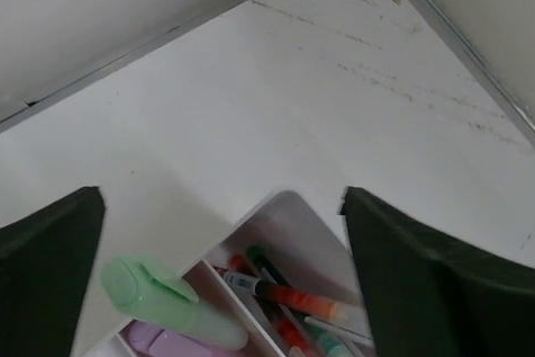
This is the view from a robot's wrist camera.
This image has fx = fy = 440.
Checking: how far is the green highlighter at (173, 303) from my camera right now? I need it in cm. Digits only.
16.3
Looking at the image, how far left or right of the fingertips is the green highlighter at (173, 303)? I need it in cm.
left by 1.9
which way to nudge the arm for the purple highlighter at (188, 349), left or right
left
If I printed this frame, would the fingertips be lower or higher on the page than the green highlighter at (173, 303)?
higher
